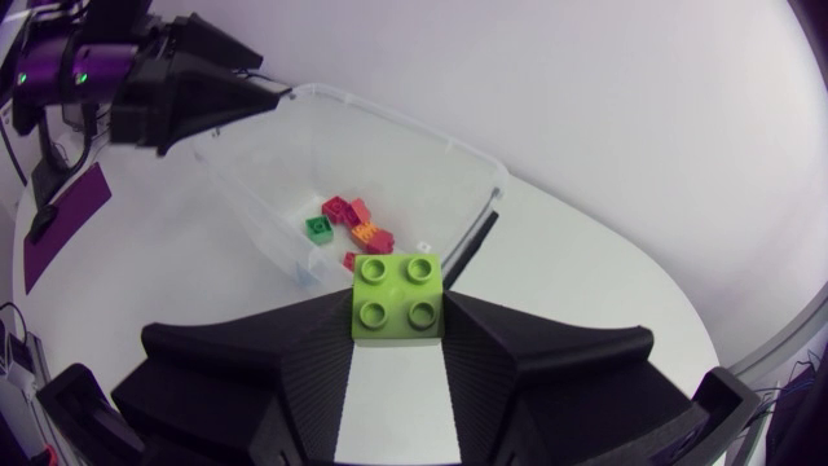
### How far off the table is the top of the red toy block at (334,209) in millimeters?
27

